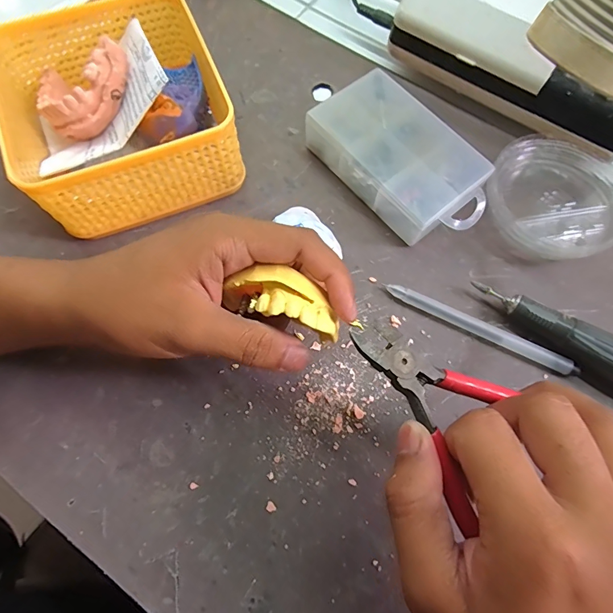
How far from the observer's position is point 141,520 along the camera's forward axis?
0.217 meters

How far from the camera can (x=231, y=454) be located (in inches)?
9.02

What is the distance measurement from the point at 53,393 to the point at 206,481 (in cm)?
10.9

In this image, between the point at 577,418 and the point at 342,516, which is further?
the point at 342,516

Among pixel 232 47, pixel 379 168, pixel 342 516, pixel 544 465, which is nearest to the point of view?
pixel 544 465

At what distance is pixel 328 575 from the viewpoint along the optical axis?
0.210 m

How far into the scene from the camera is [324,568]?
0.212m

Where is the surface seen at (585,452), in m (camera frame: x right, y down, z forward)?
(0.098, 0.051, 0.136)

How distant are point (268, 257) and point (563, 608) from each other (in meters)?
0.162

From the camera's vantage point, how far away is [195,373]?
0.801 ft

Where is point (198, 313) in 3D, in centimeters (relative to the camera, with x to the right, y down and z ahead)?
(-4.8, 0.3, 17.2)

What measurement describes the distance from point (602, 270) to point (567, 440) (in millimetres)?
189

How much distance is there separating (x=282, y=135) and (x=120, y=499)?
273mm

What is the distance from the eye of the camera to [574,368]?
239mm

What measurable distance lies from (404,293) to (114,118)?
0.229 meters

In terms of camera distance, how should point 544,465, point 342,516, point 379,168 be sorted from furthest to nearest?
1. point 379,168
2. point 342,516
3. point 544,465

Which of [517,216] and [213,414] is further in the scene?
[517,216]

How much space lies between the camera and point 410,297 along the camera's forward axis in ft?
0.839

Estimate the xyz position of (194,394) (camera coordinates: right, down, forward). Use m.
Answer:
(-0.069, 0.055, 0.240)

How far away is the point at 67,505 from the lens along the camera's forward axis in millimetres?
218

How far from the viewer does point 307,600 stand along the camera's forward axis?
207 mm

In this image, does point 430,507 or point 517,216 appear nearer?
point 430,507

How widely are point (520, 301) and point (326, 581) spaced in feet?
0.652
